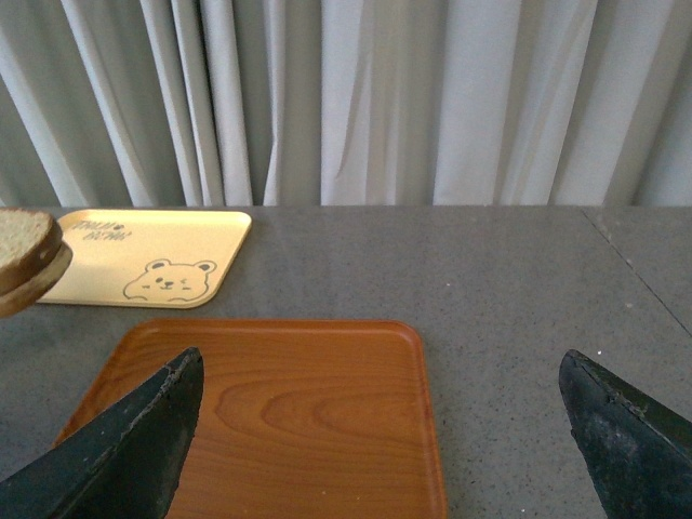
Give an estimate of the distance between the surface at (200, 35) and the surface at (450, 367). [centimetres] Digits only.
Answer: 53.6
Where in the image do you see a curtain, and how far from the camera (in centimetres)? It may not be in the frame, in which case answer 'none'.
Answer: (380, 97), 60.1 centimetres
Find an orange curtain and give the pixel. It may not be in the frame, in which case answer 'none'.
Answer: none
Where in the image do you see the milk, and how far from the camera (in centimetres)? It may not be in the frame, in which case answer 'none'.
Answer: none
